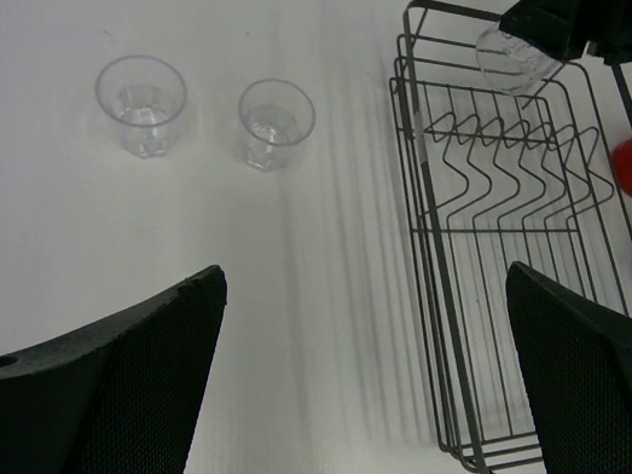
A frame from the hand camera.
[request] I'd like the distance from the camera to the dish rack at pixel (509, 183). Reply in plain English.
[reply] Close to 0.536 m.
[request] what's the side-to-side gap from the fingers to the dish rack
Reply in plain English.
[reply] 0.163 m to the right, roughly.
